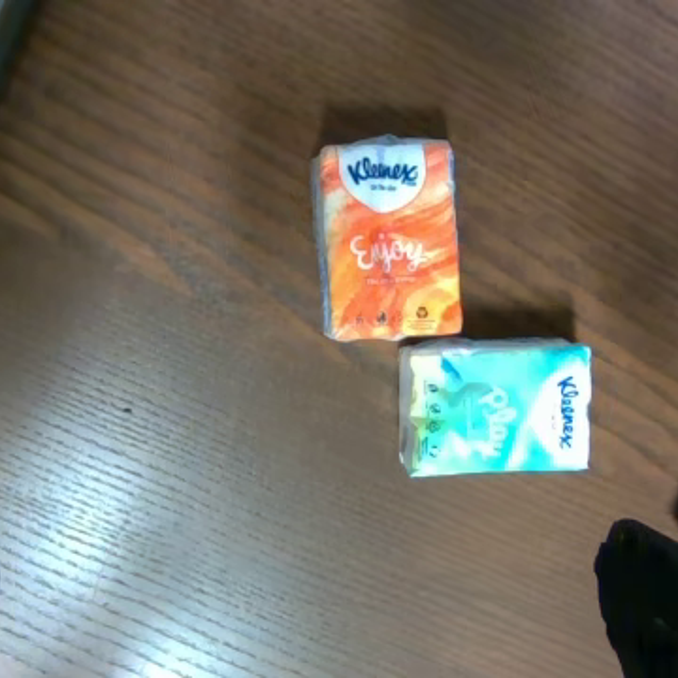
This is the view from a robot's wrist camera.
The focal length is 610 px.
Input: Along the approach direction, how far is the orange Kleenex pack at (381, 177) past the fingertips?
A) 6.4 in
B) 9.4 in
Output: A)
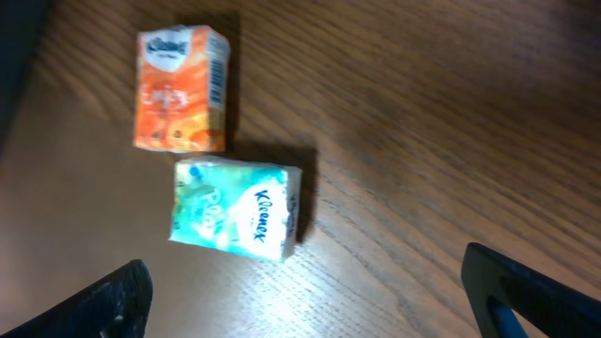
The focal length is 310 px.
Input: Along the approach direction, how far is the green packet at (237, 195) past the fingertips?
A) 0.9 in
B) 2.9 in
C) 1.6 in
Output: B)
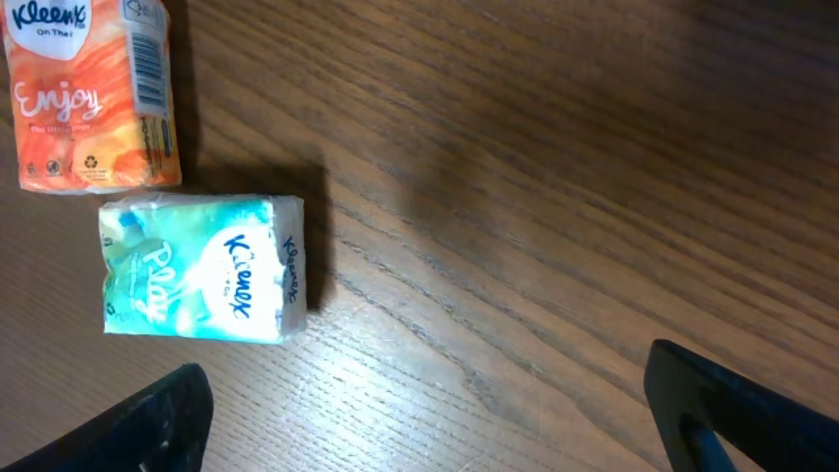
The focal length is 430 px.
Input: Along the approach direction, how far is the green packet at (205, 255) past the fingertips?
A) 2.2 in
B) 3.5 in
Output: A)
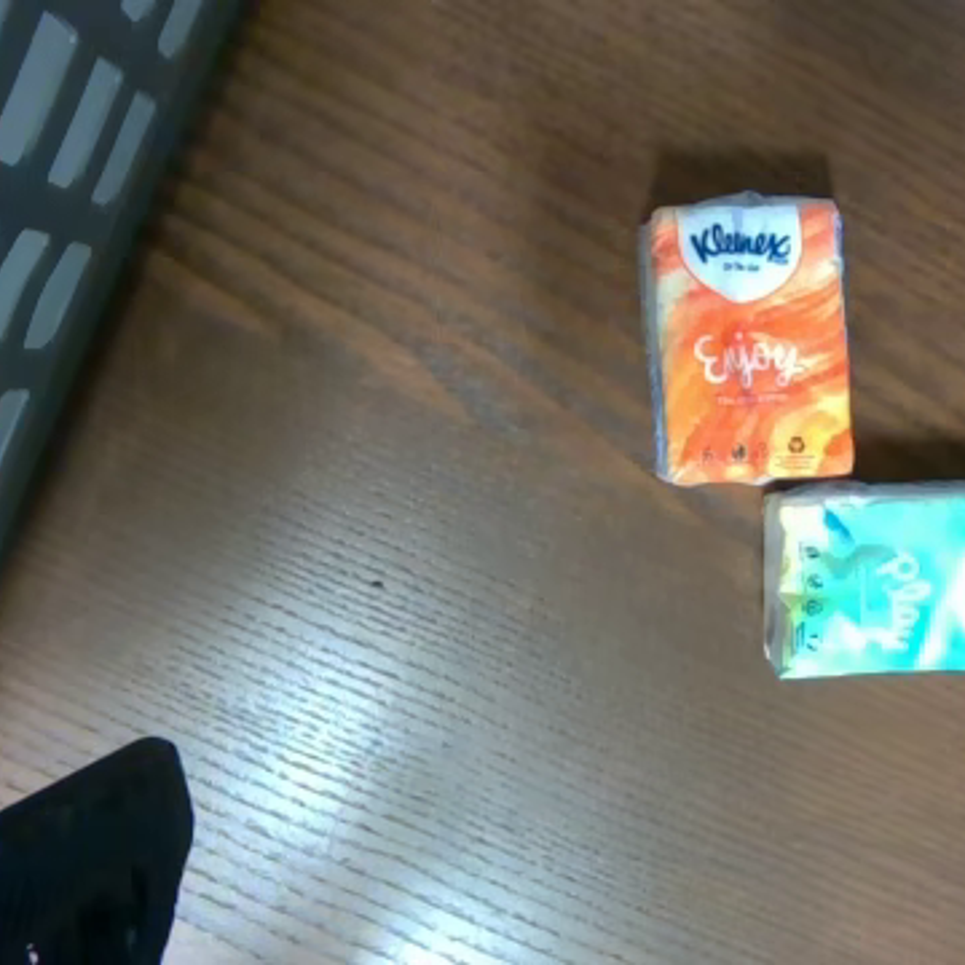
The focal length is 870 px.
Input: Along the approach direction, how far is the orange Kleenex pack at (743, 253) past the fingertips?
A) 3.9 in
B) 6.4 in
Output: B)
